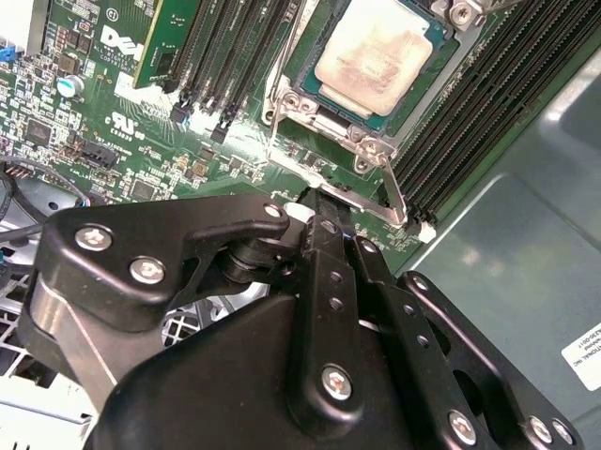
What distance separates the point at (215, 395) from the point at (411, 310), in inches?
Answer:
It comes to 2.3 in.
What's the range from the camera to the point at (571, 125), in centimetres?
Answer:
17.3 cm or so.
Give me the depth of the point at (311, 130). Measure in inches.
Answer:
It's 7.6 in away.
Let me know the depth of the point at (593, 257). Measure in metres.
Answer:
The camera is 0.137 m from the point at (593, 257).
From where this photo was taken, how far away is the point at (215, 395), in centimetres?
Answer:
It's about 5.7 cm away.
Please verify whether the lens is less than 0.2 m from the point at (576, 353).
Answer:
yep
